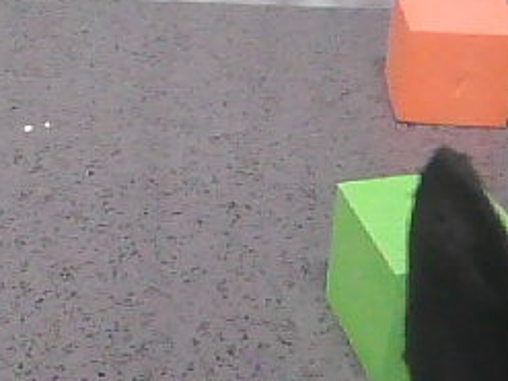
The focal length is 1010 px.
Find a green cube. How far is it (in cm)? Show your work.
Location: (371, 229)
Edges: (367, 371), (375, 179)
Size in the image = √((375 - 367)² + (371 - 179)²) = 192 px
Actual size ≈ 7.8 cm
Depth = focal length · actual size / size in the image = 1010 · 7.8 / 192 = 41.0 cm
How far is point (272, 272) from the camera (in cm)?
47.0
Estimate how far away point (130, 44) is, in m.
0.68
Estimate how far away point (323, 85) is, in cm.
63.0
